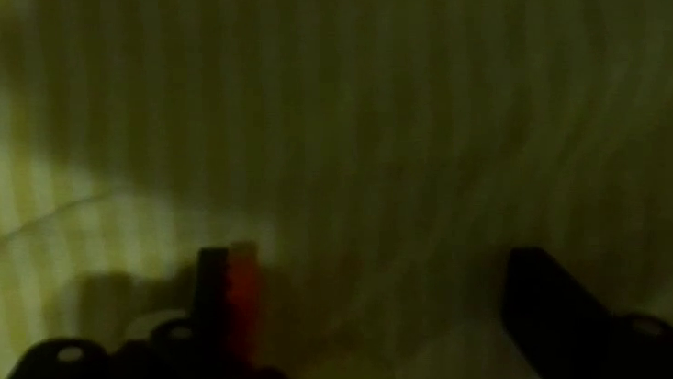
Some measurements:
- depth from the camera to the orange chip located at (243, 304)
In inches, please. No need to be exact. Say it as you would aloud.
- Six inches
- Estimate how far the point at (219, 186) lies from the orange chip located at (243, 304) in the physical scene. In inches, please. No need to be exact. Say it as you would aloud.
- One inch
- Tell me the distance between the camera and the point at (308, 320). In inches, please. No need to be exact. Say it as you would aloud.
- Six inches
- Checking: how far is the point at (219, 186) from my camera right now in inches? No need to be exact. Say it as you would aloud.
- Six inches
